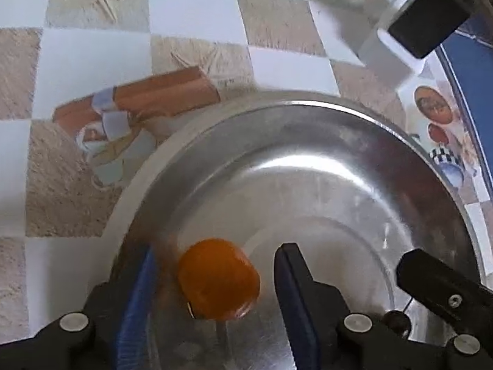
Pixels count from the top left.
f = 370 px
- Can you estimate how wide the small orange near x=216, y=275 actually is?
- About 0.030 m.
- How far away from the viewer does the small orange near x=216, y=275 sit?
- About 0.143 m.
